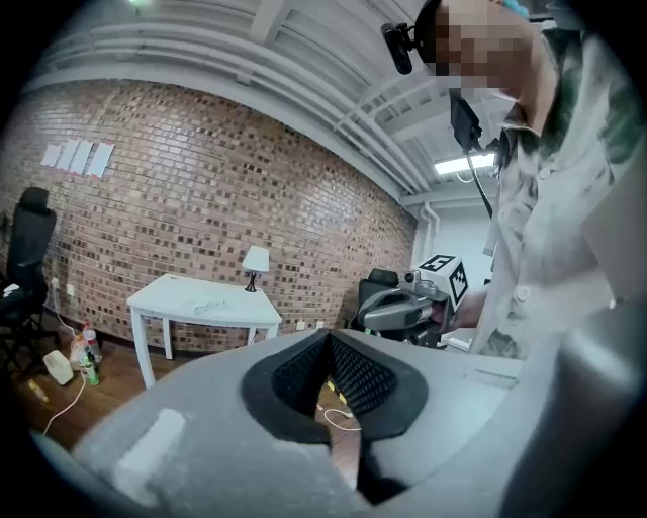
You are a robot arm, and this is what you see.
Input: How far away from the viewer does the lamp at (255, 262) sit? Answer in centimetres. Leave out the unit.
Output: 105.8
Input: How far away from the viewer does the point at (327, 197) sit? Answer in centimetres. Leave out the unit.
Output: 156.4
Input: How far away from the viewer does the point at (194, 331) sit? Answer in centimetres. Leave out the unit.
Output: 95.3
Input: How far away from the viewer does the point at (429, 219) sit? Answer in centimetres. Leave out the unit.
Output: 238.2
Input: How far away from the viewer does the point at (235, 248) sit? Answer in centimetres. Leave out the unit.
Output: 112.3
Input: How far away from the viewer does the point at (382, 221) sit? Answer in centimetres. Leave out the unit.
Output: 214.9
